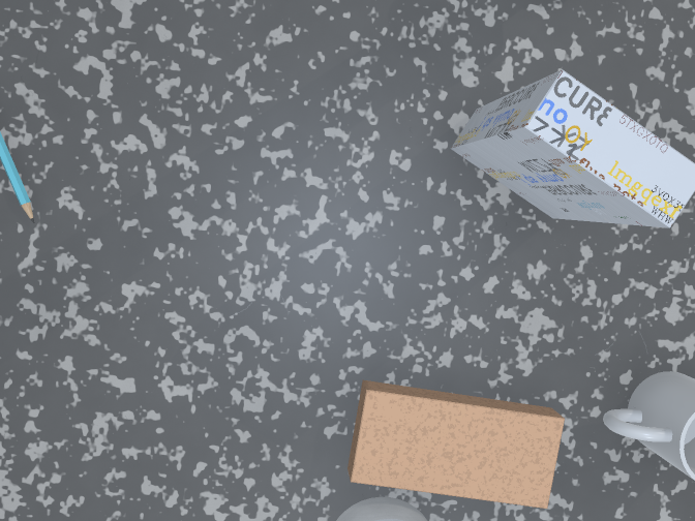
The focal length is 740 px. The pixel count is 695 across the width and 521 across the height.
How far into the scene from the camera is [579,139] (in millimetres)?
389

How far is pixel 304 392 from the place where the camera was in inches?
22.46

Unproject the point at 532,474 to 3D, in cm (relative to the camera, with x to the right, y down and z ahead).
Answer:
(14.0, 16.3, 56.0)

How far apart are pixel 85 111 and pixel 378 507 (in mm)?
370

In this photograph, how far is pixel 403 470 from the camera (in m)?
0.551

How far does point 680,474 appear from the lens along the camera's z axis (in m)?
0.602

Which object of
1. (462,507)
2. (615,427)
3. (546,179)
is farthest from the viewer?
(462,507)

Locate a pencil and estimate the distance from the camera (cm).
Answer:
[2, 149], 53.0 cm

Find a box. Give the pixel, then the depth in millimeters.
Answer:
(454, 445), 553 millimeters

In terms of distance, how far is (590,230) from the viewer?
22.75 inches

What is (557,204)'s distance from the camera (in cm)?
51.4

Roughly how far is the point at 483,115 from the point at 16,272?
1.183 ft

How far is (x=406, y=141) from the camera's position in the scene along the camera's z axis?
0.560 metres

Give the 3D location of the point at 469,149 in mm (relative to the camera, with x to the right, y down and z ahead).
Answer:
(86, -79, 524)

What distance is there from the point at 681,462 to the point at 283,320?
0.989 ft

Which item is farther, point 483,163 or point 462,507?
point 462,507

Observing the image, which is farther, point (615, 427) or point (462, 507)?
point (462, 507)

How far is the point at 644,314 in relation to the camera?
1.927 feet

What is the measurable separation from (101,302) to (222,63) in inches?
7.88
